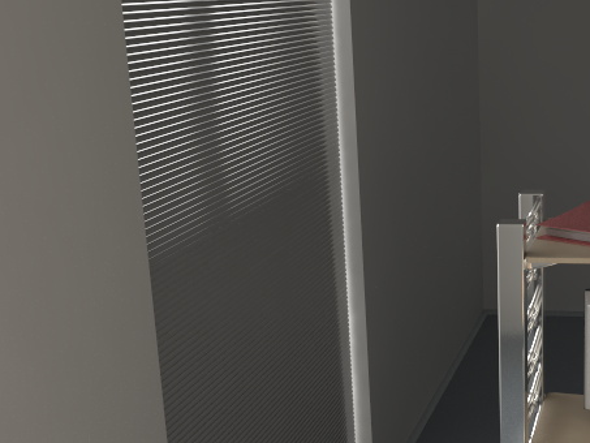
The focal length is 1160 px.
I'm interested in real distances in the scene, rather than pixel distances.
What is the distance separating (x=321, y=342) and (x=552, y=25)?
3.71 m

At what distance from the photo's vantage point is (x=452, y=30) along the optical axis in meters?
6.71

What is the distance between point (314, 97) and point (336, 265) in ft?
2.34

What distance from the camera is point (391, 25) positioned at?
17.4ft

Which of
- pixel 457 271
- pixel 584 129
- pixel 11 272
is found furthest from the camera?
pixel 584 129

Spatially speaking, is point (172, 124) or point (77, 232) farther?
point (172, 124)

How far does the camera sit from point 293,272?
4.18m

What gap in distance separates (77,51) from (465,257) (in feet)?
16.2

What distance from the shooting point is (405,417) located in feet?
18.4

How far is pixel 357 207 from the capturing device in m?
4.79

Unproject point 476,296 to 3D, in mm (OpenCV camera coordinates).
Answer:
(1202, 495, 7601)

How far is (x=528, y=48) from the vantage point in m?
7.49

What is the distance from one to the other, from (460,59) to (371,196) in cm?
227

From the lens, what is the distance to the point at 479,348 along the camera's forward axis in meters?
7.14

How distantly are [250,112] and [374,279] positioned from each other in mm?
1471

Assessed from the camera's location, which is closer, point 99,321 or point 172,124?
point 99,321

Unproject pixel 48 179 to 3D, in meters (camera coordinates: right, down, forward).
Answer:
(-0.51, -0.08, 2.44)

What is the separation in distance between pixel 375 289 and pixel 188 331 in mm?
1883

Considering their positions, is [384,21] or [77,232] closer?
[77,232]

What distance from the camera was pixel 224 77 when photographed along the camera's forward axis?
140 inches

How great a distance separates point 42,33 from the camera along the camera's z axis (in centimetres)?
243

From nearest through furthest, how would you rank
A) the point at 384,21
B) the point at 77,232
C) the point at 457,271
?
1. the point at 77,232
2. the point at 384,21
3. the point at 457,271

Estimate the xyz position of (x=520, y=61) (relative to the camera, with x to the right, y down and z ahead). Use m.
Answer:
(1.46, -1.03, 7.52)
